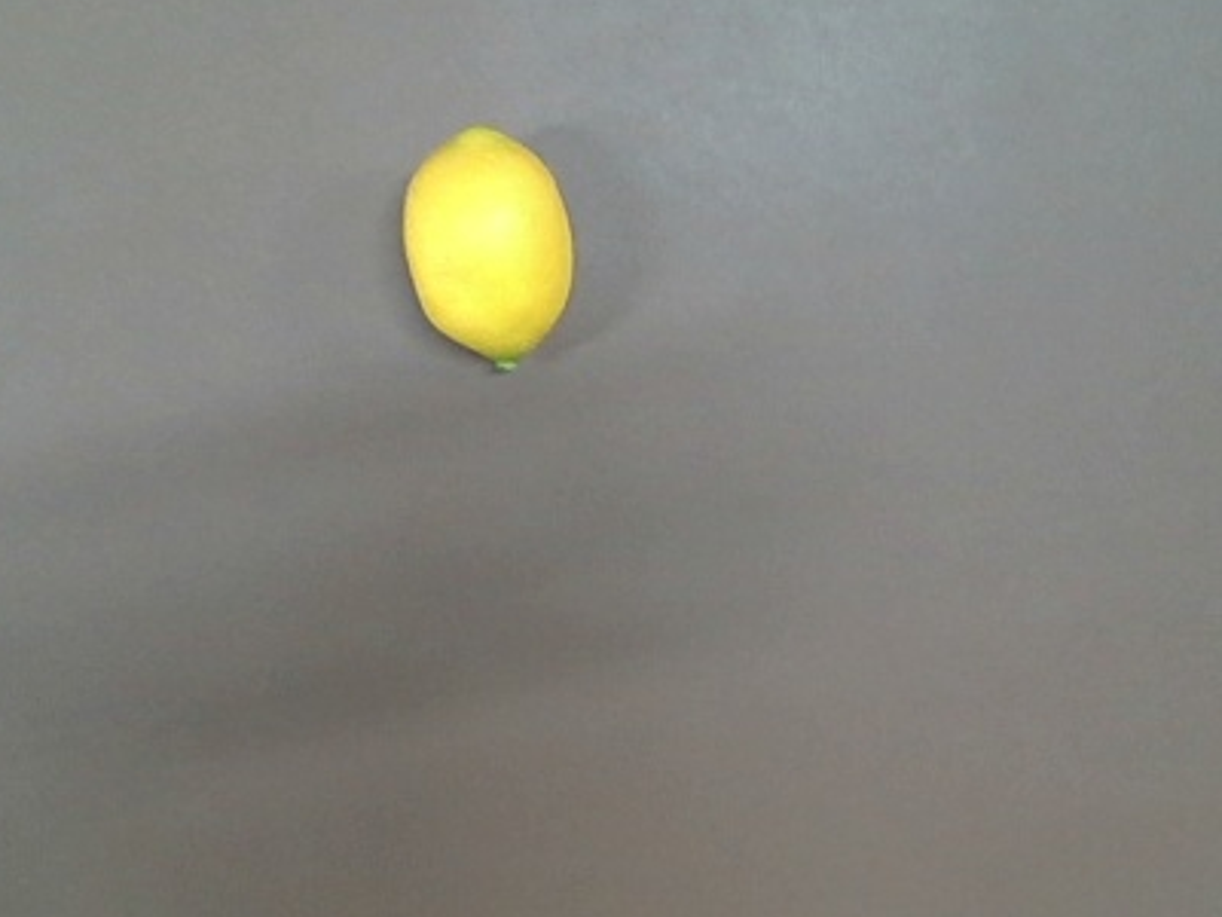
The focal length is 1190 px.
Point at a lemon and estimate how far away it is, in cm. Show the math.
Location: (487, 230)
Opposite edges: (418, 172), (560, 315)
Span in the image = sqrt((560 - 418)^2 + (315 - 172)^2) = 202 px
Actual span ≈ 7.5 cm
Distance = focal length * actual span / span in the image = 1190 * 7.5 / 202 = 44.2 cm
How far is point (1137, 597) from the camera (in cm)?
53.5
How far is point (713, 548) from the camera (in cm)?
53.1
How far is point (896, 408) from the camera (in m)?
0.512
